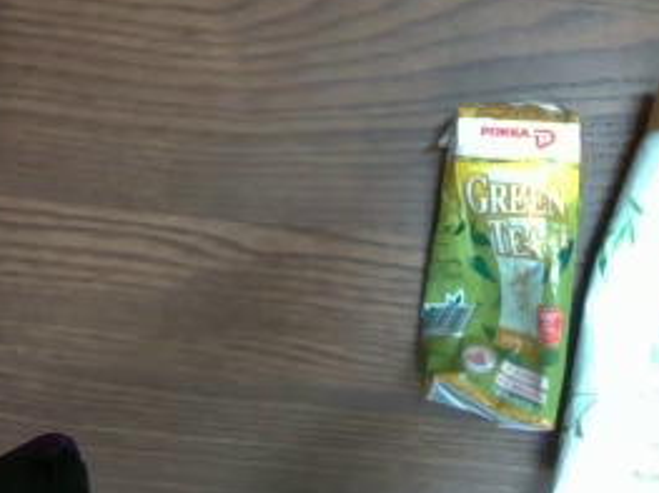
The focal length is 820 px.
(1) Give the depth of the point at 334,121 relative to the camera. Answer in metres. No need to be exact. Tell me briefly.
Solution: Maybe 0.39 m.
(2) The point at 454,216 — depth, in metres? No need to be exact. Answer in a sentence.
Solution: The point at 454,216 sits about 0.35 m away.
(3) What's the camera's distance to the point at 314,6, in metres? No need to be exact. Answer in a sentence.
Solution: I'd estimate 0.39 m.
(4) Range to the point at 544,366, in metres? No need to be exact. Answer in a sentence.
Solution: I'd estimate 0.32 m.
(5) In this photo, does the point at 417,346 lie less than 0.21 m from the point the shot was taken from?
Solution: no
